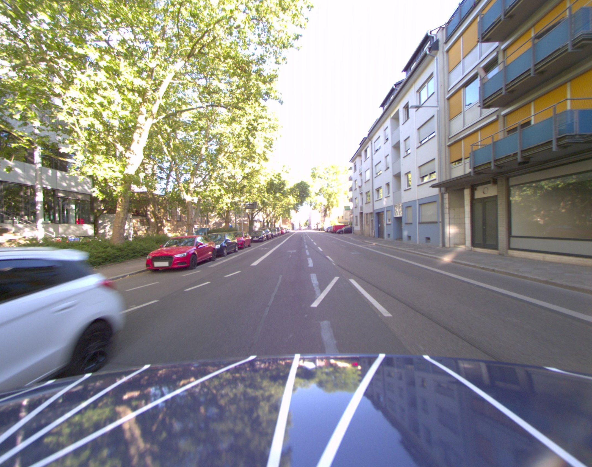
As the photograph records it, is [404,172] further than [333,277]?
Yes

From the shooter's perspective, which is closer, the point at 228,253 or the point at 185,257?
the point at 185,257

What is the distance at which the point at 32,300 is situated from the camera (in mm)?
2529

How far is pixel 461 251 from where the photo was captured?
13.6 metres

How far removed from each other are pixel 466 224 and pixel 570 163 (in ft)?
18.2

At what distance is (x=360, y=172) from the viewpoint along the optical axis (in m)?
36.6

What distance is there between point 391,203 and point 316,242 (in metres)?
8.30

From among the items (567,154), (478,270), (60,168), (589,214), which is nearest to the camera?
(567,154)

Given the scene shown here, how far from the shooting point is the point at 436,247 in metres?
16.1

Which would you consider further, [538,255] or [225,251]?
[225,251]

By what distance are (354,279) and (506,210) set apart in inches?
311

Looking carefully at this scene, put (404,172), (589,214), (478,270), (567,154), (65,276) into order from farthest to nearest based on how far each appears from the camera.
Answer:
(404,172) > (589,214) > (478,270) > (567,154) > (65,276)

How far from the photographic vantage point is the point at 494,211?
11.2 m

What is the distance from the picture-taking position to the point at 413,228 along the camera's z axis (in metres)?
19.4

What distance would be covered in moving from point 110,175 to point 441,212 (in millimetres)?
17987

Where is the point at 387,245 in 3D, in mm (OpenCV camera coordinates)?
(7333, 987, 19832)

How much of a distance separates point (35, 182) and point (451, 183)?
25800 millimetres

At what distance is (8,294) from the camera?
2.62 meters

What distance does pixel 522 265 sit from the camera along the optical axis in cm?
924

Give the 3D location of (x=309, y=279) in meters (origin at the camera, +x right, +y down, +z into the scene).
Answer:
(0.46, 1.50, 8.12)

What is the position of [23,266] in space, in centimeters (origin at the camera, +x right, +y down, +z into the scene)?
(-275, 33, 256)

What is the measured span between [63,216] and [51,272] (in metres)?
28.3

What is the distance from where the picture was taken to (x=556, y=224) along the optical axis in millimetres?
10425
